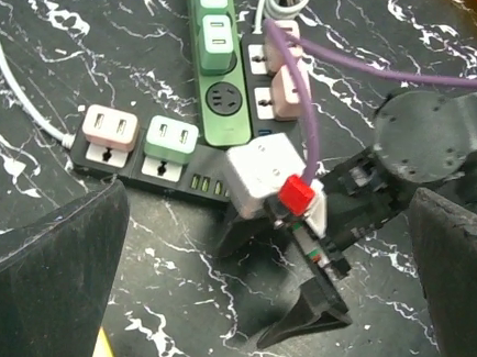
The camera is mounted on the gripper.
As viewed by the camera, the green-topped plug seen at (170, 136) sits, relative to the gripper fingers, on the left.
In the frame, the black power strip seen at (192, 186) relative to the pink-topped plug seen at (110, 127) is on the right.
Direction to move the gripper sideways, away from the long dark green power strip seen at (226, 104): right.
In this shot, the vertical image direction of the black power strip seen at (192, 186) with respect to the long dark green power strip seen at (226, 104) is down.
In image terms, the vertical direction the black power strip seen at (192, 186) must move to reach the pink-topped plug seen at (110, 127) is up.
